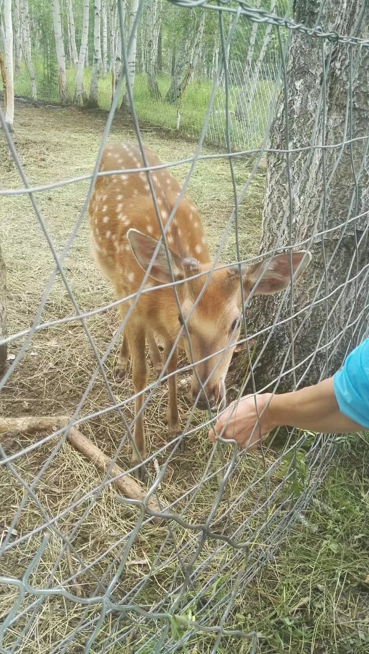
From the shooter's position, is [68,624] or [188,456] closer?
[68,624]

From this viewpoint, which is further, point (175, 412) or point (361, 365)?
point (175, 412)

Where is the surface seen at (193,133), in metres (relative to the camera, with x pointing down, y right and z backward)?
(-4.73, 0.22, -11.77)

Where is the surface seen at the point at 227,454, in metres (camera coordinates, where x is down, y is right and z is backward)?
(0.71, 0.24, -2.67)

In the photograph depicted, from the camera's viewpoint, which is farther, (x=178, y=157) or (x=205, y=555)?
(x=178, y=157)

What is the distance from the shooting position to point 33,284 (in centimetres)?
459

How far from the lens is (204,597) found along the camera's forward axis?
2.06 meters

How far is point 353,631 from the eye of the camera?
203cm

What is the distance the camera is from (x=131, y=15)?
12.9 meters

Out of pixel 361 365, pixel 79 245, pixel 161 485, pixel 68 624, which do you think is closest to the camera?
pixel 361 365

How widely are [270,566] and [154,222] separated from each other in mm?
2016

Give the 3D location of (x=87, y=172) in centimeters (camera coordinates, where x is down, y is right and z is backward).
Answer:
(-257, -161, -798)

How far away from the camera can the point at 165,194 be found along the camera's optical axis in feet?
10.5

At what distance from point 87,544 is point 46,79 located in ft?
56.4

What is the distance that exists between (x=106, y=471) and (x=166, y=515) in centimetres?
142

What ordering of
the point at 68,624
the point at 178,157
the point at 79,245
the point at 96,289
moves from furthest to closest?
the point at 178,157 > the point at 79,245 > the point at 96,289 > the point at 68,624

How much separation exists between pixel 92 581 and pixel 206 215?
5.31 m

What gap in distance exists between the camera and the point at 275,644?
6.42 feet

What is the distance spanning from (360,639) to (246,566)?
53 cm

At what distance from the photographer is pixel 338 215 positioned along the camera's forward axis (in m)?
2.51

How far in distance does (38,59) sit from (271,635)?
23774 millimetres

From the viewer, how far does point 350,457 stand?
278 cm

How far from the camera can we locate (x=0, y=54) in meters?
7.71
